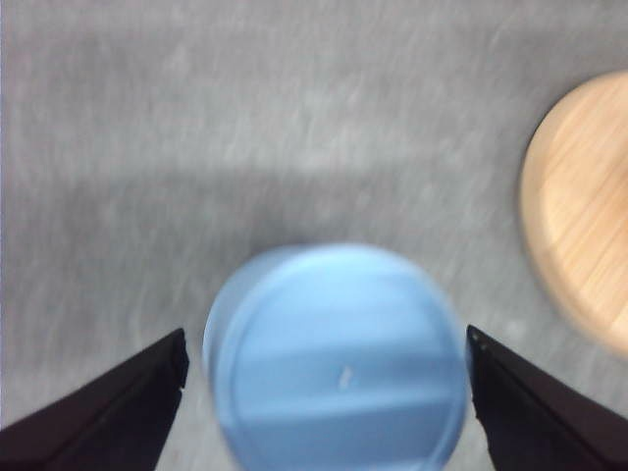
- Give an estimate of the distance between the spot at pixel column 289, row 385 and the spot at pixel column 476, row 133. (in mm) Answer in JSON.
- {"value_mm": 185}
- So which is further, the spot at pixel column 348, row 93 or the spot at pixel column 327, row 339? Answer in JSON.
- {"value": "spot at pixel column 348, row 93"}
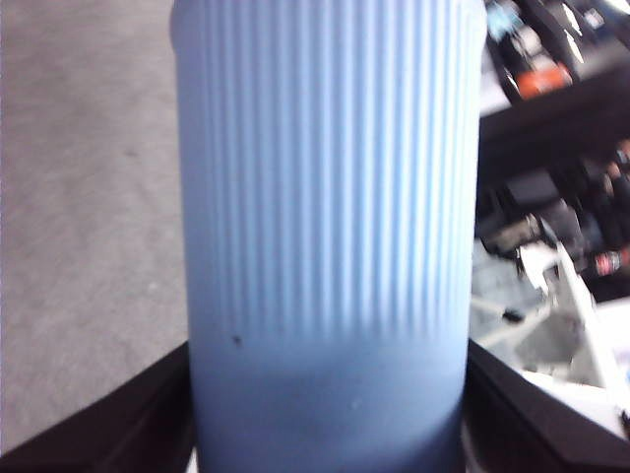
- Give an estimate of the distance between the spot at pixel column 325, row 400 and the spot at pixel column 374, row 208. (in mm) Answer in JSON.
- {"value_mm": 34}
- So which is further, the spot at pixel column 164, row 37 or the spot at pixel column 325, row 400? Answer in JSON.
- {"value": "spot at pixel column 164, row 37"}
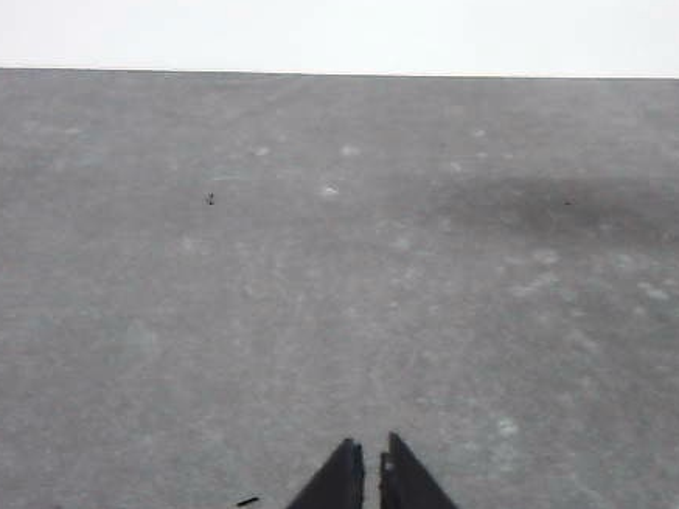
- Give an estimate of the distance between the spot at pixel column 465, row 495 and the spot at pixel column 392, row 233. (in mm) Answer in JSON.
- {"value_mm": 205}
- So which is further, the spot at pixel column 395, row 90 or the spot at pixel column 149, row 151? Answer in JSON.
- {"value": "spot at pixel column 395, row 90"}
